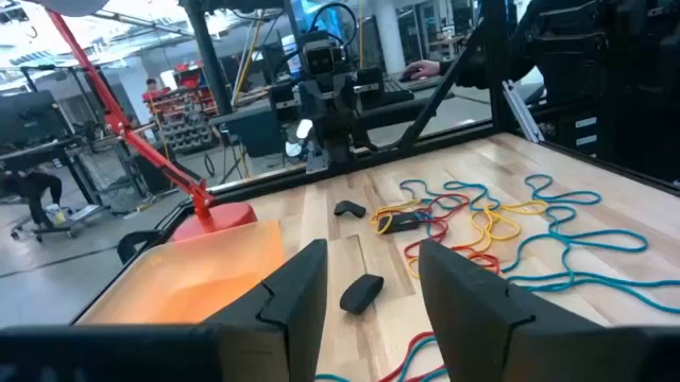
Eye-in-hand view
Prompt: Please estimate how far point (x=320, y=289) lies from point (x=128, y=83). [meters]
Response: about 3.95 meters

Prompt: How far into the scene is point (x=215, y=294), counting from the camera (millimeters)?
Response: about 352 millimeters

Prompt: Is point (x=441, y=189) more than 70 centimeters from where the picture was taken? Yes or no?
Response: no

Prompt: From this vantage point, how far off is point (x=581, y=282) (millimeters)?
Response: about 263 millimeters

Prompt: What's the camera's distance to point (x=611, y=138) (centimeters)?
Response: about 78 centimeters

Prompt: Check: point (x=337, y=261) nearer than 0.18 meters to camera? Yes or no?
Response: no

